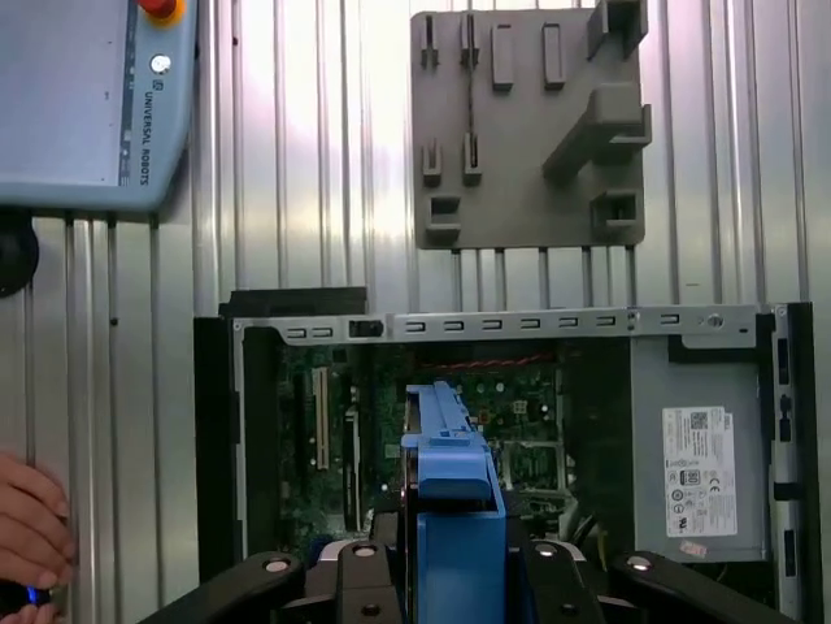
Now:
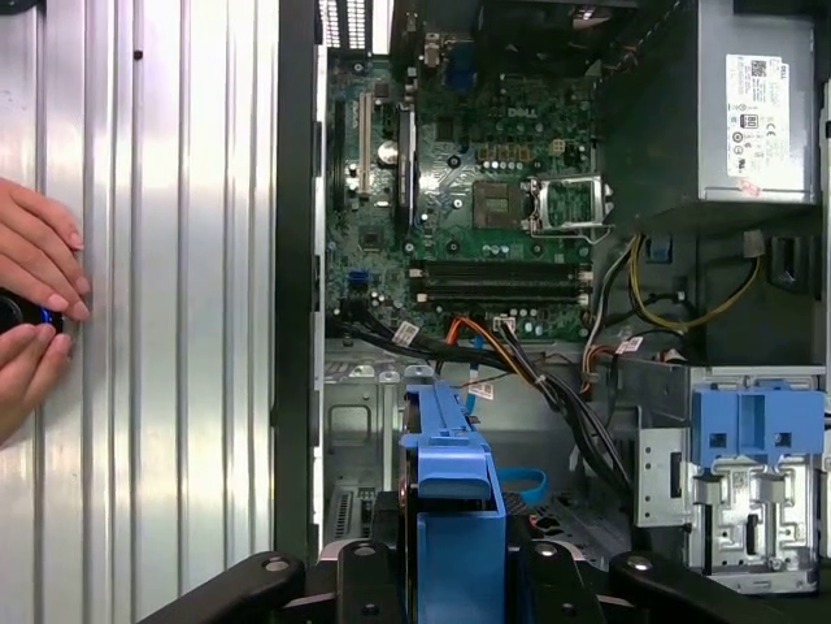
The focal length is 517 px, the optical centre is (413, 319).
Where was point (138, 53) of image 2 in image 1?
[114, 321]
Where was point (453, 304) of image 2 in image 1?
hidden
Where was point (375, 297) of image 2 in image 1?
hidden
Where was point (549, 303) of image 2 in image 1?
hidden
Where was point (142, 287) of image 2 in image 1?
[124, 546]
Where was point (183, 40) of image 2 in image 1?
[154, 308]
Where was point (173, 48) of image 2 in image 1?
[144, 316]
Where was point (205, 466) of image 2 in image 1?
out of view
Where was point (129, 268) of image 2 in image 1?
[111, 528]
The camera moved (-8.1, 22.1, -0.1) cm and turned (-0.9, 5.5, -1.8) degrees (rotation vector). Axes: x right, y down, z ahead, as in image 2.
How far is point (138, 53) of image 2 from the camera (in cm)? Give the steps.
Same point in image 1: (114, 321)
Lens distortion: small
With the camera's turn undone = (114, 321) rotated by (0.9, -5.5, 1.8) degrees = (44, 302)
Disparity in y = 302 - 53 = 249 px
Pixels from centre = 302 - 319 = -17 px
Depth = (focal length * move down - pixels from centre * move ahead) / disparity = (517 * 22.1 - (-17) * (-0.1)) / 249 = (11425.7 - 1.7) / 249 = 11424 / 249 = 45.9 cm
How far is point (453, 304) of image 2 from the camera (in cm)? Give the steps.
Same point in image 1: hidden, so can't triangulate
Depth by eye: about 44.5 cm
